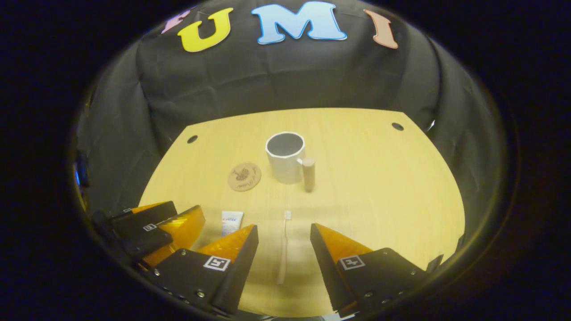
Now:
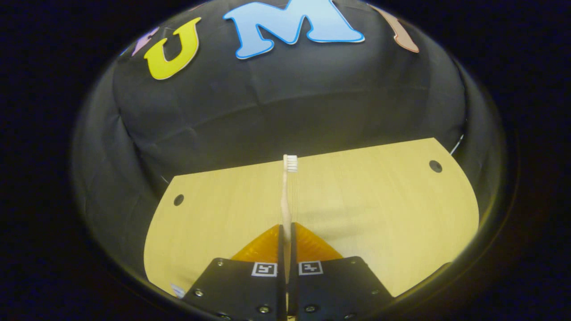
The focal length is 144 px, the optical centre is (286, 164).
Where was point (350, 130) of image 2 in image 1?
[330, 96]
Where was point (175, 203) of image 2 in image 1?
[189, 141]
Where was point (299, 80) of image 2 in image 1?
[297, 60]
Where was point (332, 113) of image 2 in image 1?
[317, 83]
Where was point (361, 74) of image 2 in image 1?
[340, 59]
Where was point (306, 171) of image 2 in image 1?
[296, 120]
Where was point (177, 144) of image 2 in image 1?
[195, 100]
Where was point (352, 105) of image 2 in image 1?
[332, 79]
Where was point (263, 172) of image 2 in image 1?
[264, 119]
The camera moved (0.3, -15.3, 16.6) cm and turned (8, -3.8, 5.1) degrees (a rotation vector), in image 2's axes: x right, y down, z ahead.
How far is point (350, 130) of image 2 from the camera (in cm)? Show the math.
In image 1: (330, 96)
Lens distortion: too large to triangulate
Depth ≈ 40.1 cm
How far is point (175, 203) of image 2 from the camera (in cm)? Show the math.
In image 1: (189, 141)
Lens distortion: too large to triangulate
Depth ≈ 38.9 cm
